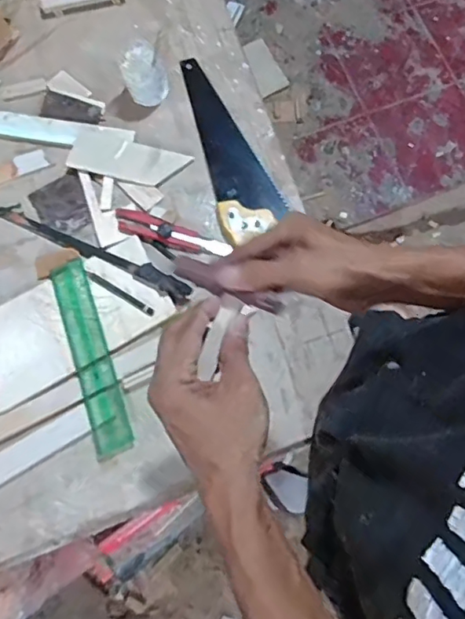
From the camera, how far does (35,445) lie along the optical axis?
74.1cm

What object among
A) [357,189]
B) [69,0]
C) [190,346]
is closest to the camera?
[190,346]

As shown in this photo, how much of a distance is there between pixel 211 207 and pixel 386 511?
1.720 ft

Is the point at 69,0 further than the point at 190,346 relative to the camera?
Yes

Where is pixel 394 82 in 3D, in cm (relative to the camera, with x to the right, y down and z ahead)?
(47.5, -67.0, 138.0)

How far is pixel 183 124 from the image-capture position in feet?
2.63

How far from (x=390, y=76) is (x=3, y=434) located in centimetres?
128.9

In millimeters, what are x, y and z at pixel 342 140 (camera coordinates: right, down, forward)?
(310, -486, 1383)

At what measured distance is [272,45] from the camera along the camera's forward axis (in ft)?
4.82

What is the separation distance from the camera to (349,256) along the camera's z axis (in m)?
0.38

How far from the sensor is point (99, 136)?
792mm

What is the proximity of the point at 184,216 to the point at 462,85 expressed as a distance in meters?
1.08

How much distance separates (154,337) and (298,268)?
1.277ft

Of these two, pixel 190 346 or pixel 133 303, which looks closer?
pixel 190 346

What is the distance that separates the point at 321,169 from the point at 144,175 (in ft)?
2.39

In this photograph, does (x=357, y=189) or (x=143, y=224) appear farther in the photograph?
(x=357, y=189)

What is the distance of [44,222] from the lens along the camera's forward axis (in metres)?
0.79

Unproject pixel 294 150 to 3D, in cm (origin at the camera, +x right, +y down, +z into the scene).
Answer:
(17.6, -45.7, 139.1)

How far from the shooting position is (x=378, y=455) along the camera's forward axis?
39.1cm

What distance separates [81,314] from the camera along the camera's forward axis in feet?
2.48

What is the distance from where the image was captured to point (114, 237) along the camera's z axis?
76.7cm

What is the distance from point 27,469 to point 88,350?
0.15 meters

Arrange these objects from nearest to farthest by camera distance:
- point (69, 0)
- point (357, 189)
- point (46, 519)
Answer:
point (46, 519)
point (69, 0)
point (357, 189)
